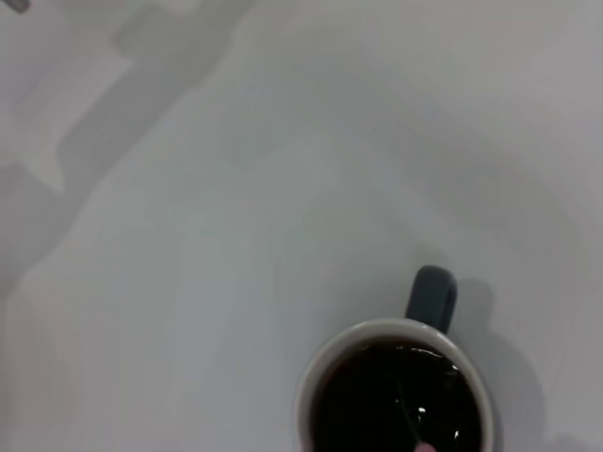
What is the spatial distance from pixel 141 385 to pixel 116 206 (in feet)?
0.423

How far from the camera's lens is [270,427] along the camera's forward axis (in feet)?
1.053

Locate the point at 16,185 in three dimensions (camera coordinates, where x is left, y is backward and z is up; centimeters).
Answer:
(21.8, -43.2, 3.1)

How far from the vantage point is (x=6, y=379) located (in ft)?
1.213

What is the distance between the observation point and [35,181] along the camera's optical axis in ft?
1.410

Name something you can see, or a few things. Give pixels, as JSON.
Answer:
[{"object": "cup", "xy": [396, 390]}]

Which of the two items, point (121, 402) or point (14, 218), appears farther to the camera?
point (14, 218)

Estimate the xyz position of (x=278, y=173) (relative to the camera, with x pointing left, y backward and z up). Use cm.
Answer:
(2.0, -38.5, 3.6)

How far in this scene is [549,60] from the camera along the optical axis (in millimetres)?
371

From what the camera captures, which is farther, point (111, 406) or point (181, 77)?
point (181, 77)

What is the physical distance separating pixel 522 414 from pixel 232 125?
26.2 centimetres

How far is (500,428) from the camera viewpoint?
295mm

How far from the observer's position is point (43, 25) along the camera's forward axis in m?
0.496

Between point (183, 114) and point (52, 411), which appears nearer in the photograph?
point (52, 411)

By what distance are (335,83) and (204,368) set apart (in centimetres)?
21.2

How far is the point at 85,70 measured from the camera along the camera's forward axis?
0.464 metres

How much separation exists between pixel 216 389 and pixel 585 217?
23.4 centimetres

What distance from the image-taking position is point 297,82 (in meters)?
0.412
